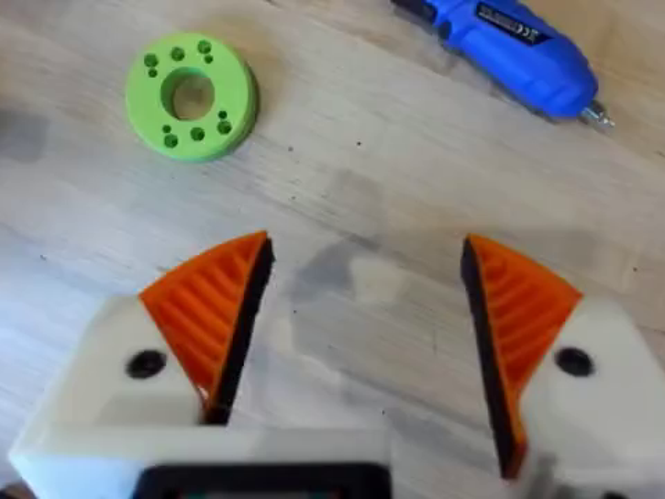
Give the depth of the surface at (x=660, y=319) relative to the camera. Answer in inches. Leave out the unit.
13.9
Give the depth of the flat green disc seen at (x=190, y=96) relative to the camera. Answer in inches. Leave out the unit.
14.5
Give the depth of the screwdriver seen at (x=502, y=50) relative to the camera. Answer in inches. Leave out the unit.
12.6
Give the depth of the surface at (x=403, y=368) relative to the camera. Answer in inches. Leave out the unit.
14.3
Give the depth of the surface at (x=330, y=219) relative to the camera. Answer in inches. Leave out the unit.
14.4
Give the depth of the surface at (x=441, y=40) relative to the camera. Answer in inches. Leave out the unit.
14.1
